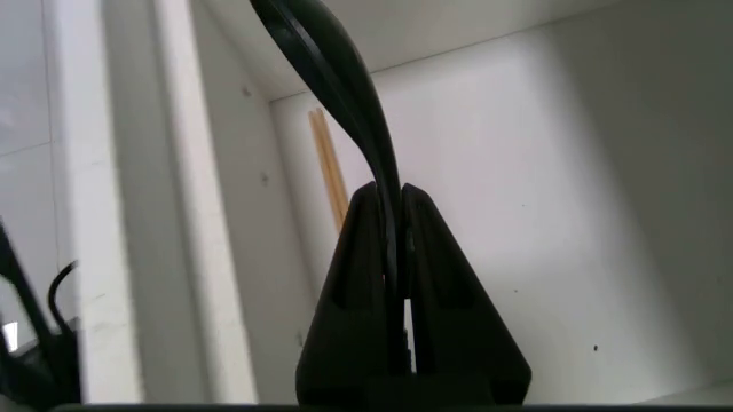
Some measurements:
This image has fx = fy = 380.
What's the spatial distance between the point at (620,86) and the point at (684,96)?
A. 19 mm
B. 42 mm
B.
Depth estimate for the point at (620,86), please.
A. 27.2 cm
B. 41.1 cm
A.
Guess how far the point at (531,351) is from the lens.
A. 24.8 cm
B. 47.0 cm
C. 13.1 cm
A.
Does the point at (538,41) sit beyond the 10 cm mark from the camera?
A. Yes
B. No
A.
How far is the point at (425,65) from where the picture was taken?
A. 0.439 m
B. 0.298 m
B.
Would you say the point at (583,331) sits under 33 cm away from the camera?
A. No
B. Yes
B.
